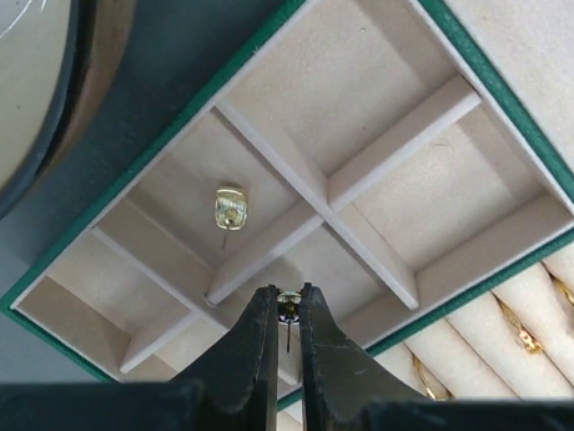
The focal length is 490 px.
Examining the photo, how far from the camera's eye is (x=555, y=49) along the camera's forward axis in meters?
0.12

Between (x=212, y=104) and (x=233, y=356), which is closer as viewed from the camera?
(x=233, y=356)

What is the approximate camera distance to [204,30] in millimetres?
128

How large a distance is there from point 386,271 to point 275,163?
0.04 m

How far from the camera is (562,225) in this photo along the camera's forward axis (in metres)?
0.12

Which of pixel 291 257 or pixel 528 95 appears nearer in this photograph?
pixel 528 95

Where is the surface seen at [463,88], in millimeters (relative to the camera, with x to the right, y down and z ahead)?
(41, -29, 113)

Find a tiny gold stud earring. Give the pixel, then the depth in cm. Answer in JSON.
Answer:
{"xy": [290, 301], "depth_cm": 12.7}

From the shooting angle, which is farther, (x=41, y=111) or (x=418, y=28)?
(x=418, y=28)

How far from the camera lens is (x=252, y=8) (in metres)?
0.12

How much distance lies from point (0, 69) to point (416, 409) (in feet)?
0.42

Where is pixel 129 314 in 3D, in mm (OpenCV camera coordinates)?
(-56, 35, 171)

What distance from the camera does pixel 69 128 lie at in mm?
77

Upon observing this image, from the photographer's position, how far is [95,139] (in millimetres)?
145

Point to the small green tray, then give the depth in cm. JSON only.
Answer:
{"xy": [468, 58], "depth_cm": 10.4}

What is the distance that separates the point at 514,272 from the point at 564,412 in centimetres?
10.3

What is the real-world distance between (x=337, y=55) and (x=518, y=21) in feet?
0.14

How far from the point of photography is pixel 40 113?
7.9cm

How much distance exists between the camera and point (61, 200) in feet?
0.51
